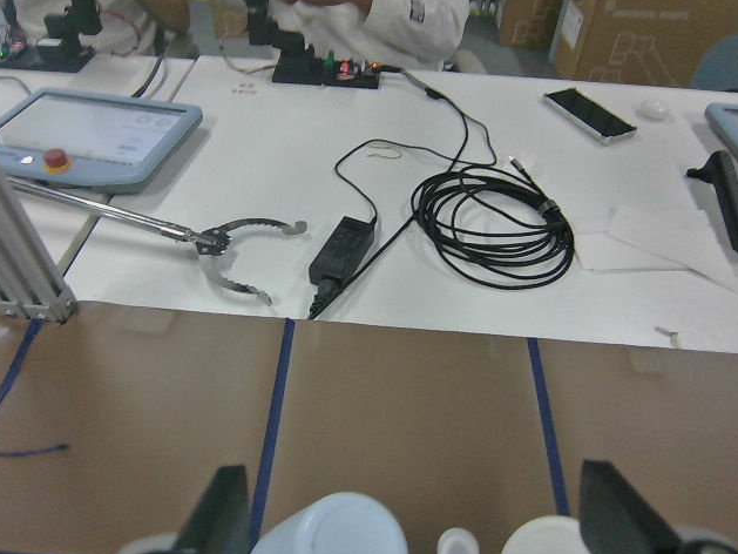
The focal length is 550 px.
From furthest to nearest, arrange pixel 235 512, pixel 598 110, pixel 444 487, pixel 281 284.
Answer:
1. pixel 598 110
2. pixel 281 284
3. pixel 444 487
4. pixel 235 512

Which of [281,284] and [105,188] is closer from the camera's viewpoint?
[281,284]

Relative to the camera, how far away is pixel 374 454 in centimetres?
45.0

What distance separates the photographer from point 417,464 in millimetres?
446

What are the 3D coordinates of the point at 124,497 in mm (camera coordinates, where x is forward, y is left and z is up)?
(421, 188, -170)

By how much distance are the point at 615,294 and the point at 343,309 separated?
339 millimetres

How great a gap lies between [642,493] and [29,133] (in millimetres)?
914

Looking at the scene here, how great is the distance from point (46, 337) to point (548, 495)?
0.47m

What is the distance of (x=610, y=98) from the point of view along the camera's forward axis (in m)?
1.01

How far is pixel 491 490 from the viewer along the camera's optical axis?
434 millimetres

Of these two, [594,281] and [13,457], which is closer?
[13,457]

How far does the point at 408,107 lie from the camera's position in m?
0.96

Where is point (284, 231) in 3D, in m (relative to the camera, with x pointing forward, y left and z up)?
(0.728, 0.113, 0.060)

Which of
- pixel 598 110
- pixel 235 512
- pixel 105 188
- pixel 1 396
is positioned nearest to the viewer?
pixel 235 512

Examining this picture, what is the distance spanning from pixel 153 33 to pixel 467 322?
1095 mm

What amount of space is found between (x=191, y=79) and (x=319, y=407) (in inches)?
30.32

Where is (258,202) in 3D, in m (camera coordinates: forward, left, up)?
(0.772, 0.156, 0.105)

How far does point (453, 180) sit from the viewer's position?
0.81 metres

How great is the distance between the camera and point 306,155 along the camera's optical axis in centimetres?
85.5

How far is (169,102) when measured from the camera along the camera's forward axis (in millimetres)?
878

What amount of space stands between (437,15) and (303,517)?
1210 millimetres

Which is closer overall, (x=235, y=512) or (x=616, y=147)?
(x=235, y=512)

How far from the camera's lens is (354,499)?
0.888ft
